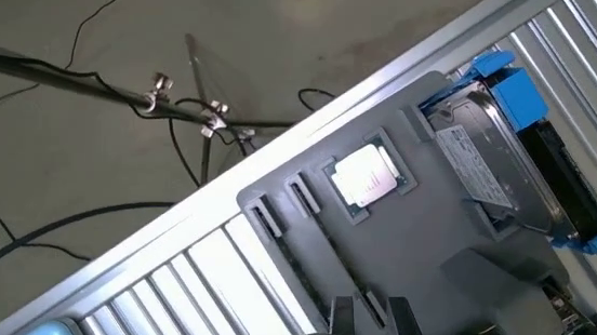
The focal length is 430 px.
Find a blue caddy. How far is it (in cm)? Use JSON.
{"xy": [519, 98], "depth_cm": 21.1}
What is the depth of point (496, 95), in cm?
20.9
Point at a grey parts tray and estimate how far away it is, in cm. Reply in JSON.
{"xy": [423, 253], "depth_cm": 36.0}
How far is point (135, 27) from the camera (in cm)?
125.5
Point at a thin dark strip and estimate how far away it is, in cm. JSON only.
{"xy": [301, 279], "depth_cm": 34.3}
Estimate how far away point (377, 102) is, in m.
0.371
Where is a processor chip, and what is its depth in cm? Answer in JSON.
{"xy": [365, 174], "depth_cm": 34.8}
